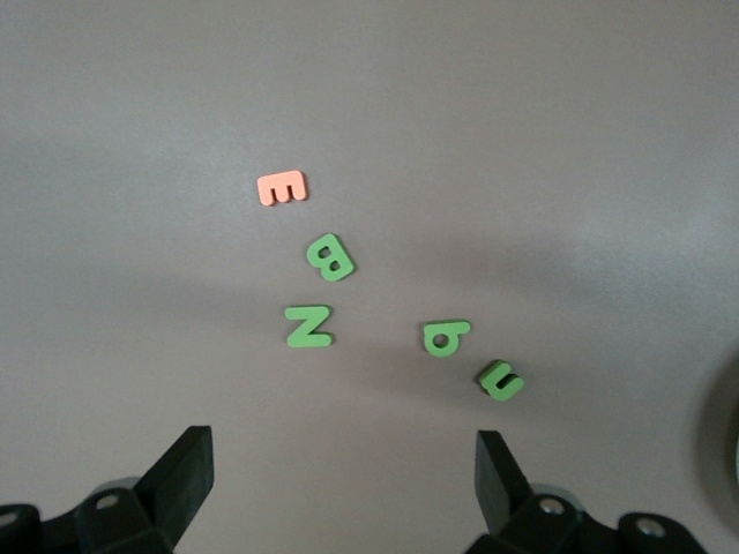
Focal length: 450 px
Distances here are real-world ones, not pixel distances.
How far is the spot at pixel [368, 442] away from the spot at pixel [647, 487]?

Just about 8.4 inches.

Looking at this photo, what's the depth of the spot at pixel [368, 442]?

It's about 13.3 inches away.

Is the spot at pixel [647, 487] further back in the scene than the spot at pixel [550, 508]? Yes or no?

yes

From where this photo was taken, how far away is the spot at pixel [682, 433]?

The depth is 12.9 inches.

Is distance camera to the spot at pixel [346, 222] smaller than 6 inches? Yes or no?

no

I want to know how far the spot at pixel [388, 187] is from the camera.

I'd say 12.3 inches.

Say the depth of the spot at pixel [86, 79].

12.3 inches from the camera.

